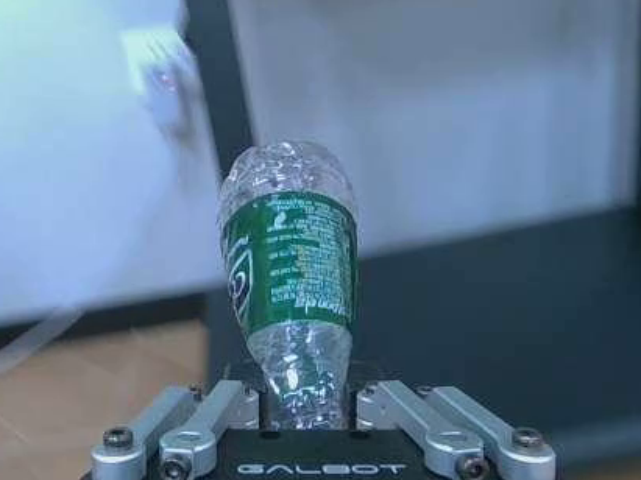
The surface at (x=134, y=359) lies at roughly 877 millimetres from the camera.
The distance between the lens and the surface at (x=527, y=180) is 920 millimetres.
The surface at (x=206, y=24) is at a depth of 527 millimetres.
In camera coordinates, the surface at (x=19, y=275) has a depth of 895 millimetres.
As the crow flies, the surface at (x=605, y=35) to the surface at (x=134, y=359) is 798 millimetres.
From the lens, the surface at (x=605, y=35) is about 853 millimetres away.
